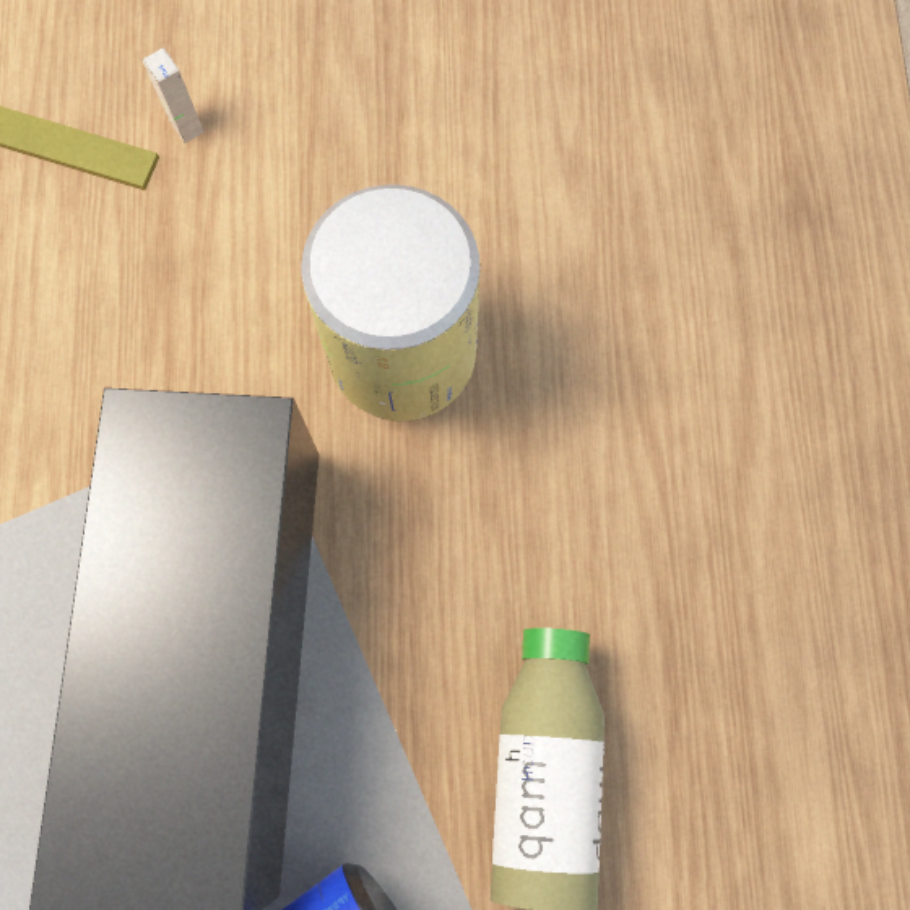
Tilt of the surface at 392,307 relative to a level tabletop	0 deg
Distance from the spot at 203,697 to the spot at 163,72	30.3 cm
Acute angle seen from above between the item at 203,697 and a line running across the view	87 deg
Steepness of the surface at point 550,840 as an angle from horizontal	1 deg
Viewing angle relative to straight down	15 deg
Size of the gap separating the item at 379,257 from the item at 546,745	11.6 cm
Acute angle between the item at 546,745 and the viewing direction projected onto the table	5 deg
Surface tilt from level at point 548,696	26 deg
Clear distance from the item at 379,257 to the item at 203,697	3.0 cm
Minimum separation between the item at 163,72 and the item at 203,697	16.6 cm
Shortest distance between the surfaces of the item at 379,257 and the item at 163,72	12.7 cm
